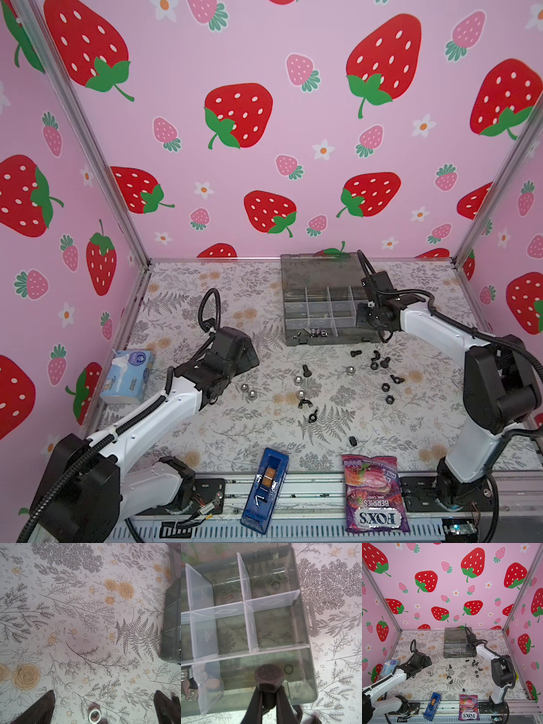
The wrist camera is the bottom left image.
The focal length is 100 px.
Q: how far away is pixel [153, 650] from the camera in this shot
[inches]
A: 8.7 inches
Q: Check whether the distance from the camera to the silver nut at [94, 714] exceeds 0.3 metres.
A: no
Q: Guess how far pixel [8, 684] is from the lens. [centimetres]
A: 17.7 centimetres
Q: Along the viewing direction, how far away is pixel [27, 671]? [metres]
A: 0.184 metres
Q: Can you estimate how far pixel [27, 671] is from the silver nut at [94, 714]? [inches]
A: 5.3 inches
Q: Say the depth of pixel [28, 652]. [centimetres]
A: 19.1 centimetres
